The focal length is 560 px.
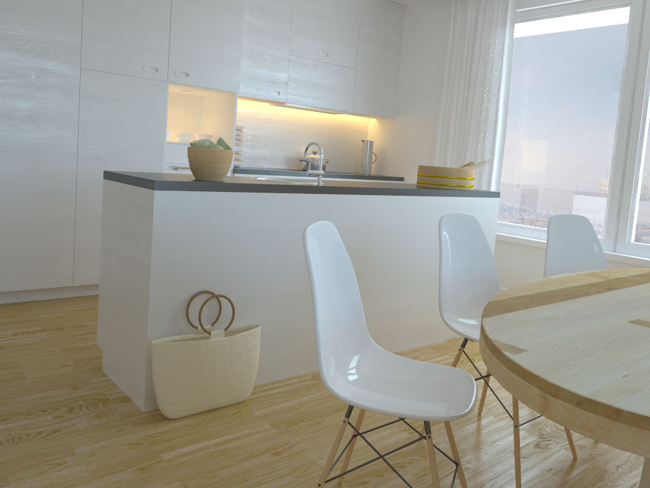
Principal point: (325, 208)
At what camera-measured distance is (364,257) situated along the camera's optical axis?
300 centimetres

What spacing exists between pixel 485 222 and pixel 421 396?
7.55 feet

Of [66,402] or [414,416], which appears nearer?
[414,416]

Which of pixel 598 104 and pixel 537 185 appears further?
pixel 537 185

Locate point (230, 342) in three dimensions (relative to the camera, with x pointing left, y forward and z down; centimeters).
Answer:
(40, 236, 56)

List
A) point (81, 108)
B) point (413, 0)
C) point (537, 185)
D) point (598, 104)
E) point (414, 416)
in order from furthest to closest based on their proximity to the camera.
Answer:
point (413, 0) > point (537, 185) > point (598, 104) > point (81, 108) > point (414, 416)

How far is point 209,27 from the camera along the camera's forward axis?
422 centimetres

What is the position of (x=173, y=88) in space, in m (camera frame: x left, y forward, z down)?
(1.19, 4.43, -0.94)

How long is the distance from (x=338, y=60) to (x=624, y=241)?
9.51 ft

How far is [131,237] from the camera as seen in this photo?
7.89 ft

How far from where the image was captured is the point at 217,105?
4.68 m

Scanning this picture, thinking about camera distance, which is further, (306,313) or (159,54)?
(159,54)

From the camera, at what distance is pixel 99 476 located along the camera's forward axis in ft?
6.03

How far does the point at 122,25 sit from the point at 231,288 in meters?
2.28

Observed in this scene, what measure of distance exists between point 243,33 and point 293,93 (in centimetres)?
69

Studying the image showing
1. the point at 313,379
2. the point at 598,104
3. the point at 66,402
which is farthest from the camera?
the point at 598,104

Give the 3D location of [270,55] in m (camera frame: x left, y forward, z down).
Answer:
(0.47, 4.82, -1.31)

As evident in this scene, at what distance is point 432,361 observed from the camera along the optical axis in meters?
3.15

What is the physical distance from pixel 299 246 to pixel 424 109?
3279 millimetres

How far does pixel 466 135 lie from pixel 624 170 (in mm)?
1341

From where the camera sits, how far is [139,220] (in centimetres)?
233

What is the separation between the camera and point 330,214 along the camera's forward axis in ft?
9.24

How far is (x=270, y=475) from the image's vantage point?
191cm
